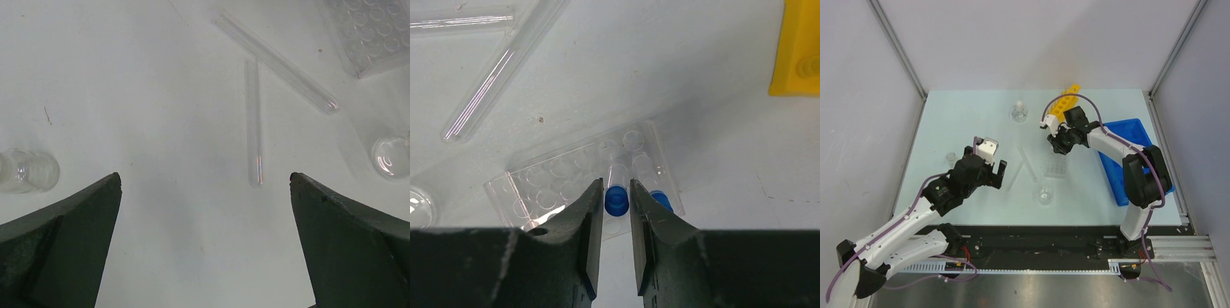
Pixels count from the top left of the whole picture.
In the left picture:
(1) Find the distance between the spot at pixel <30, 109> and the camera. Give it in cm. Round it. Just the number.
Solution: 36
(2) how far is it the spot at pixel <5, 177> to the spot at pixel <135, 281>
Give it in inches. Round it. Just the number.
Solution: 7
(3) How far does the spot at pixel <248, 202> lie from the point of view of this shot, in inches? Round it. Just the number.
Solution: 13
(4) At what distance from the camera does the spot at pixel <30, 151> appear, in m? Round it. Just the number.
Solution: 0.35
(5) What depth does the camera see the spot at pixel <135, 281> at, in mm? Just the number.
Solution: 317
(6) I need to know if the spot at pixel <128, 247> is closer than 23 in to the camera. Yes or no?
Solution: yes
